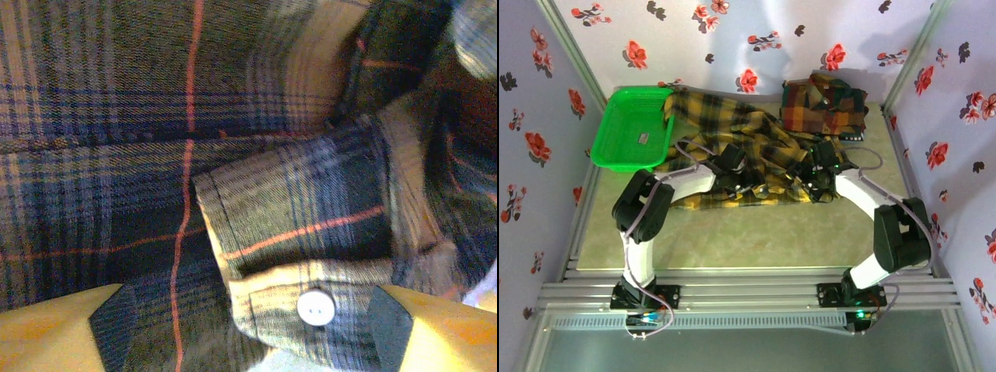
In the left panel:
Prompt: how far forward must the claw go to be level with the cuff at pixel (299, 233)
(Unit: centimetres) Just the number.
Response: 1.3

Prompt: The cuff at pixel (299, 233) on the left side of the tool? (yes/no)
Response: no

